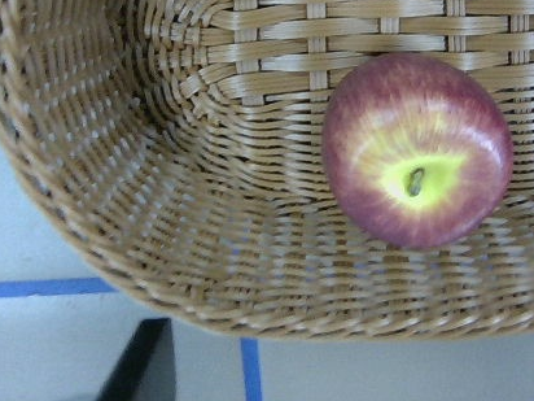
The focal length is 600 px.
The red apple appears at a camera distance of 23.4 centimeters.
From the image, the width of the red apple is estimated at 7.6 centimeters.
